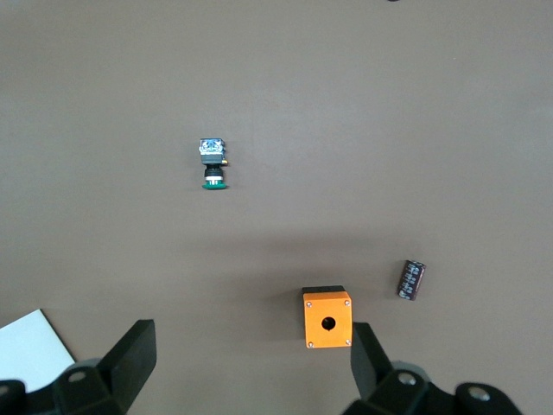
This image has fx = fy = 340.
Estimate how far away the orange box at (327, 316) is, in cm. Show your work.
Physical size ≈ 9.5 cm
Edges: (326, 286), (329, 346)
Size in the image = √((329 - 326)² + (346 - 286)²) = 60 px
Depth = focal length · physical size / size in the image = 340 · 9.5 / 60 = 53.8 cm
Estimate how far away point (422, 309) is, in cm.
57.6
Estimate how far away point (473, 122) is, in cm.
54.3
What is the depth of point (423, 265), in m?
0.541
